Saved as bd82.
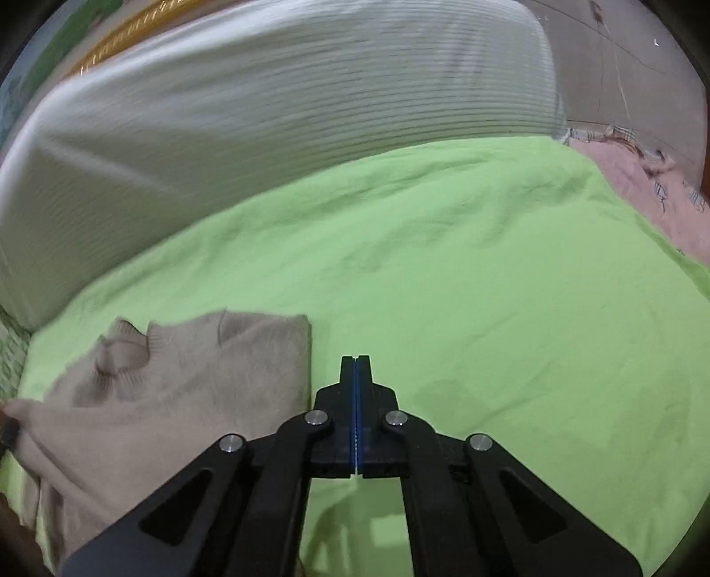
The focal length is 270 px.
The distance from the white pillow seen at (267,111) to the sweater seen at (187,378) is 26.6 centimeters.
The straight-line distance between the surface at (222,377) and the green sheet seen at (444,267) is 17.5 centimeters.
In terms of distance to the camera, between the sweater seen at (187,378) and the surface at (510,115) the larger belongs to the surface at (510,115).
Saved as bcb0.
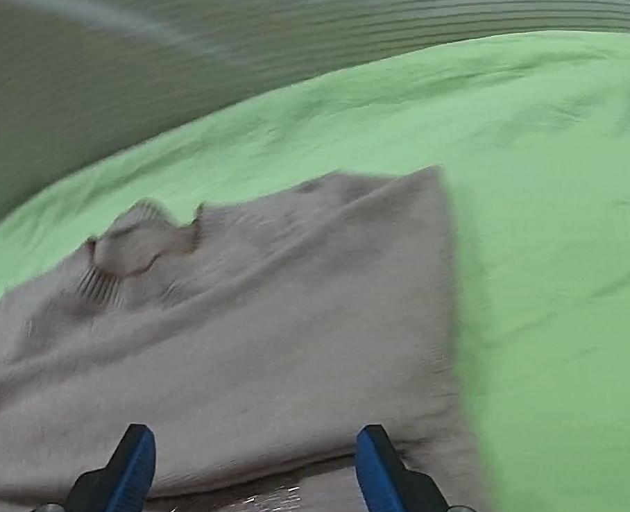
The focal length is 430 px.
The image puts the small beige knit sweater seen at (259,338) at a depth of 22.1 centimeters.
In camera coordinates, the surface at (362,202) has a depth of 25.6 centimeters.
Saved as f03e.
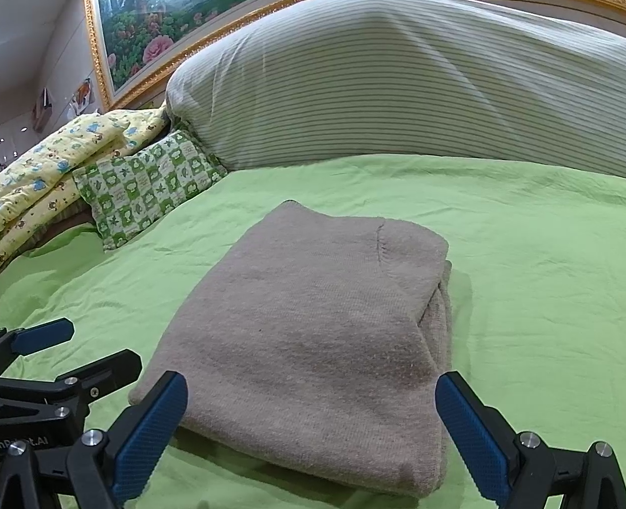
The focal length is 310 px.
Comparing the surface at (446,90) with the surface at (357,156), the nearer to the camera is the surface at (446,90).
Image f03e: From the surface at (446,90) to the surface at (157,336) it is 53.2 centimeters.
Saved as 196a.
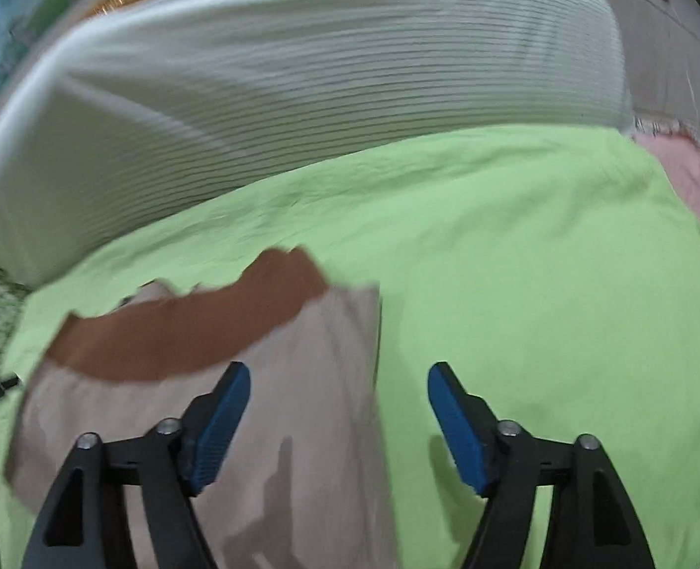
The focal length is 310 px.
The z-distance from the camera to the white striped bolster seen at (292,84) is 26.9 centimeters.
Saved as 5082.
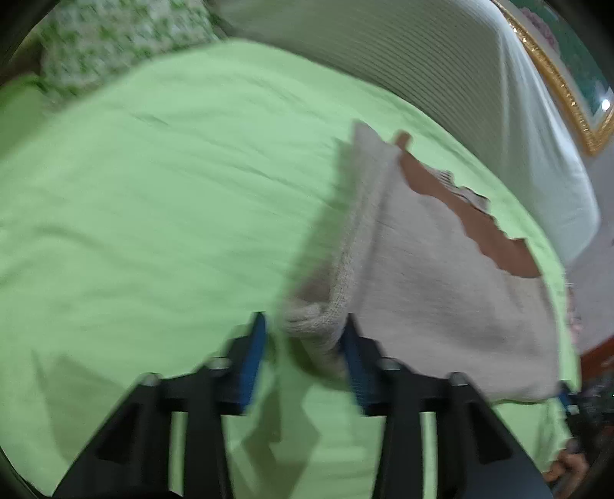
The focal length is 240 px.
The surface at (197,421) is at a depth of 5.1 centimeters.
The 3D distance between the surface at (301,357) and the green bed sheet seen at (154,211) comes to 14.8 centimeters.
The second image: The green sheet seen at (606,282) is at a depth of 18.3 centimeters.
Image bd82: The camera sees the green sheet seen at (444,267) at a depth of 19.3 centimeters.
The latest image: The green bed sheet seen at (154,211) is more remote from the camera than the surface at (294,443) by 4.0 centimeters.
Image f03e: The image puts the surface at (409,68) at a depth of 41.7 centimeters.
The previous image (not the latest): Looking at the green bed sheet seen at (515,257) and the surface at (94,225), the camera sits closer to the green bed sheet seen at (515,257).
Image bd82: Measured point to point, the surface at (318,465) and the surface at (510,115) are 44.5 centimeters apart.
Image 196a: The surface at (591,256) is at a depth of 21.2 centimeters.
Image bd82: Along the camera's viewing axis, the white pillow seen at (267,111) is 23.2 centimeters out.
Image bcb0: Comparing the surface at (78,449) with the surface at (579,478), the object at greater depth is the surface at (78,449).
